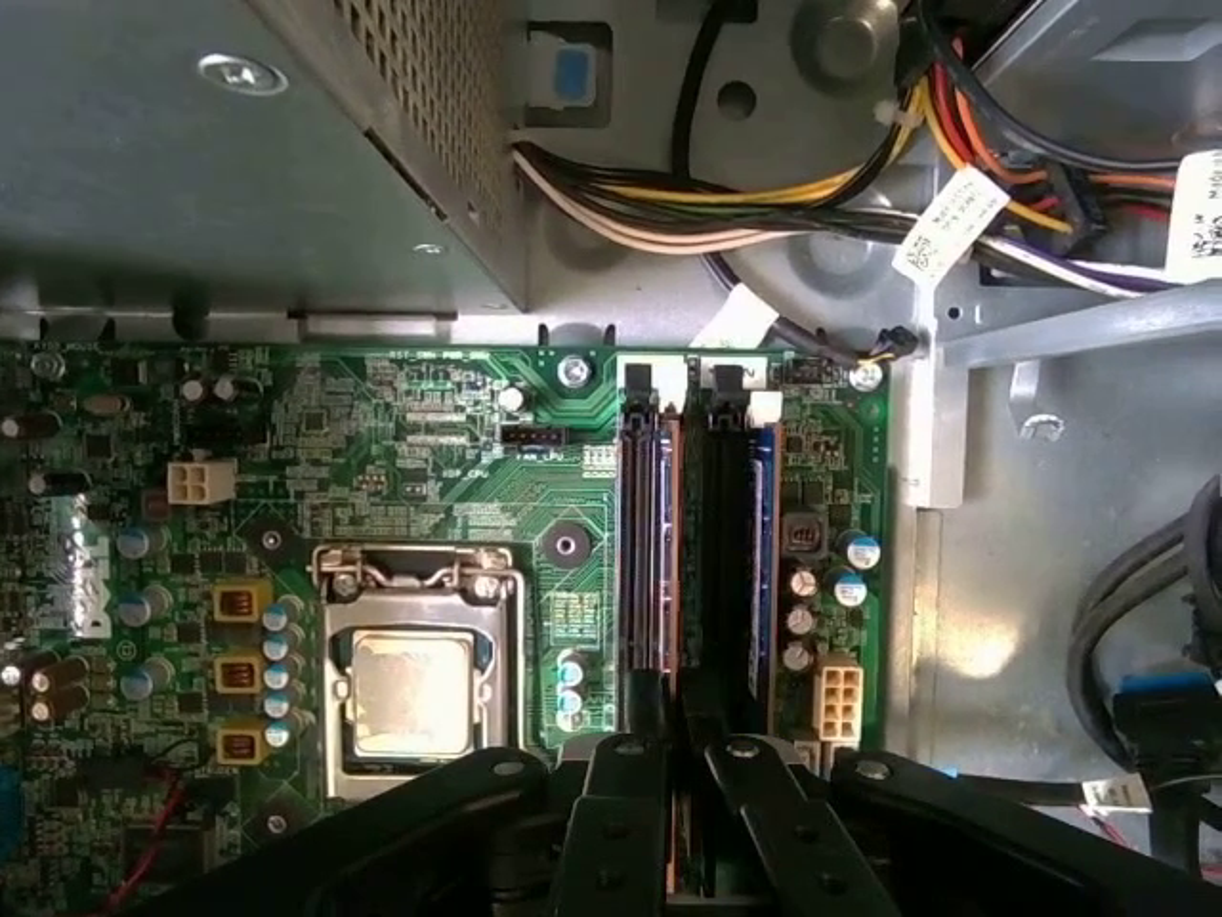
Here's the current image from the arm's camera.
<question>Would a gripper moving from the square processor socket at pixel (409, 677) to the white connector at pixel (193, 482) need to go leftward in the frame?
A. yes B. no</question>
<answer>A. yes</answer>
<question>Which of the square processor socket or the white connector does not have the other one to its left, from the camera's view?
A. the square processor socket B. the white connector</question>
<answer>B. the white connector</answer>
